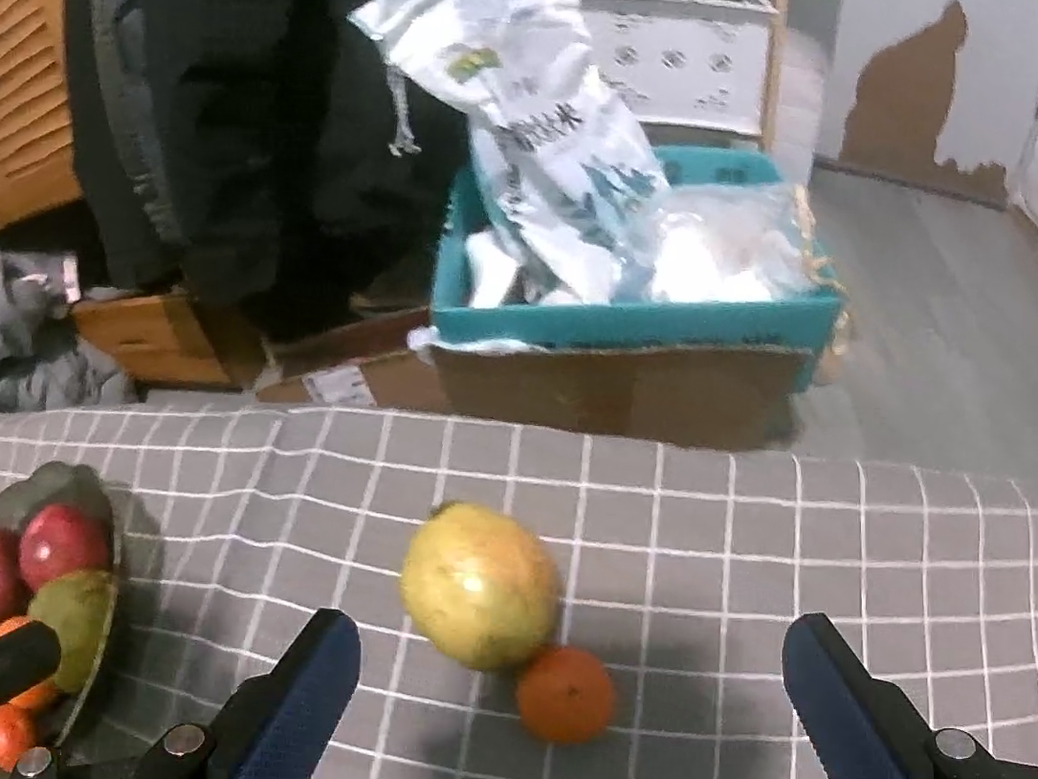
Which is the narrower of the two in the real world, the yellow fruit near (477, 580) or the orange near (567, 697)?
the orange
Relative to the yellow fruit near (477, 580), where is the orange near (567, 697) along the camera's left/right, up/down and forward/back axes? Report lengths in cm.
right: 3.8 cm; down: 5.0 cm; back: 0.6 cm
